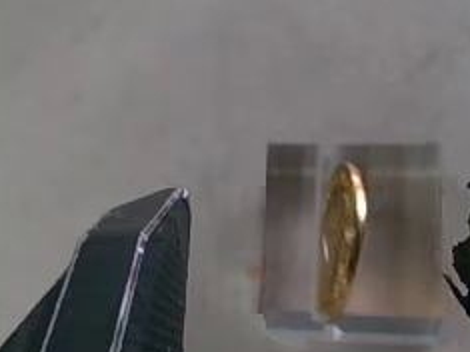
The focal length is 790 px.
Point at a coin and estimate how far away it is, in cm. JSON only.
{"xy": [341, 235], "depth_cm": 12.0}
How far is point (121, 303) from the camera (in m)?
0.07
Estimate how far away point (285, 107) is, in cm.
14.7
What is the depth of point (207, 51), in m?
0.16
